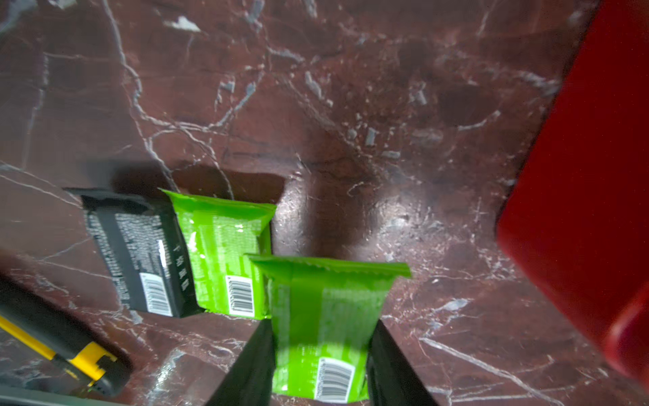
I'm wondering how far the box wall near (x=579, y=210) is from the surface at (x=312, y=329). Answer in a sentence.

That's roughly 9.5 centimeters.

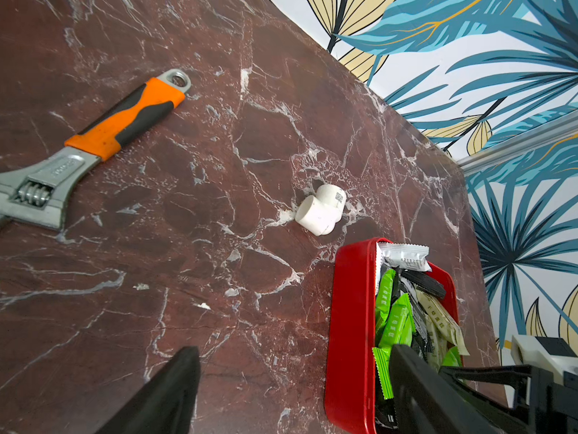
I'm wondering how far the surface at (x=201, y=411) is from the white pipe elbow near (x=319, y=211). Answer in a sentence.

That's roughly 19.4 centimeters.

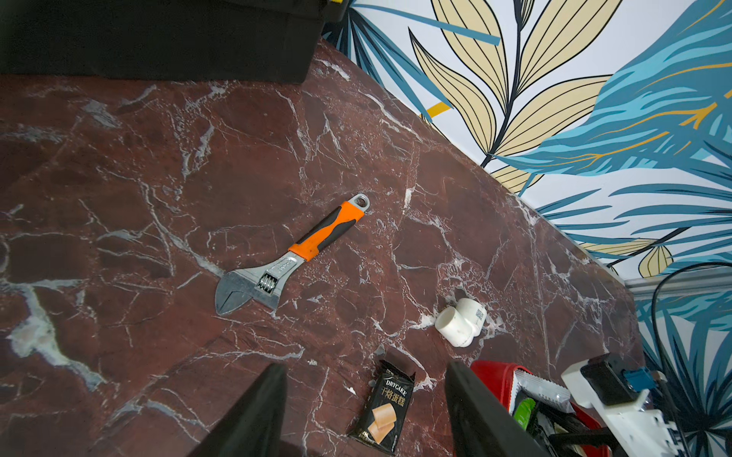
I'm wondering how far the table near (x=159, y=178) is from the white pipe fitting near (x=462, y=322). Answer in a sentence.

That's roughly 35.9 centimeters.

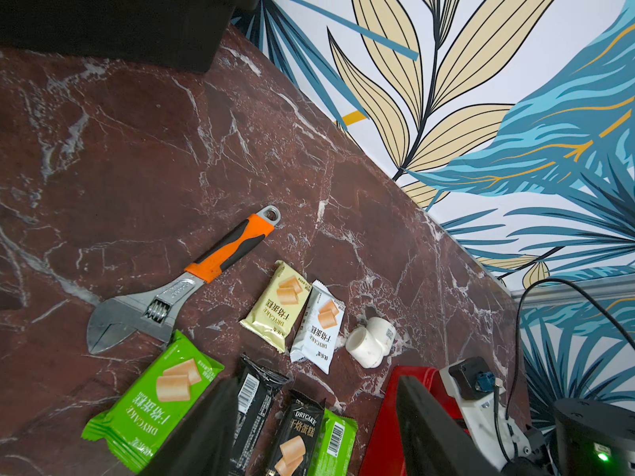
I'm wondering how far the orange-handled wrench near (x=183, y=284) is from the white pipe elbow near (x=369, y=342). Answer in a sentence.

That's roughly 21.4 centimeters.

